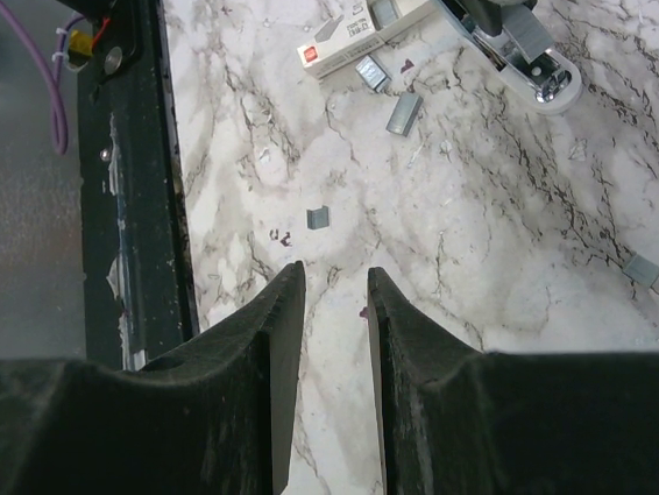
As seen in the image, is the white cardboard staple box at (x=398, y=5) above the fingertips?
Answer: yes
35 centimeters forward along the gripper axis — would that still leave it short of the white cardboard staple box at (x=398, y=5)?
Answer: no
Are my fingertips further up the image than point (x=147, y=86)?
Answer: no
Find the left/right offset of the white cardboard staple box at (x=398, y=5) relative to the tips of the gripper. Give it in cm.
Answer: right by 3.7 centimeters
